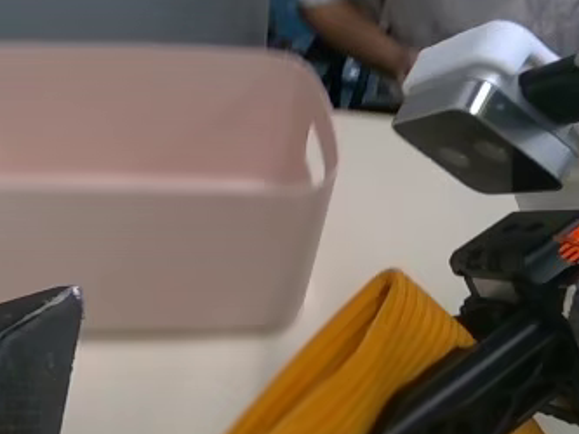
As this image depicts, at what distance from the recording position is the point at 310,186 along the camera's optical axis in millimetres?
318

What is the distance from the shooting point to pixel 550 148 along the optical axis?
6.56 inches

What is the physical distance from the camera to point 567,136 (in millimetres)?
169

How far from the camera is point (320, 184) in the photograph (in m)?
0.319

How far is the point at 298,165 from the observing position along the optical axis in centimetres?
42.5

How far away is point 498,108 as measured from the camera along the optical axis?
0.530ft

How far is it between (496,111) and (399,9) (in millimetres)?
822

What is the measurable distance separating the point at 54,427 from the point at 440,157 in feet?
0.425

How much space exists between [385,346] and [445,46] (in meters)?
0.078

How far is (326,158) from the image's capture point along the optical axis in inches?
13.84

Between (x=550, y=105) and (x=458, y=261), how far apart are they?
6.1cm

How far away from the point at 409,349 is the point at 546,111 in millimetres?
65

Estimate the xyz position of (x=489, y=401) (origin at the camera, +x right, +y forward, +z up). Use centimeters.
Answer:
(4.9, 16.9, -4.5)

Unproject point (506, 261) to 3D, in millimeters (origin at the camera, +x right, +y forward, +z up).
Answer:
(57, 182, -12)

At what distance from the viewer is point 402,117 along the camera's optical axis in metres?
0.180

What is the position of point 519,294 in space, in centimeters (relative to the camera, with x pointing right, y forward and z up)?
(6.0, 18.0, -2.0)

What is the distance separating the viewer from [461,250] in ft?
0.677
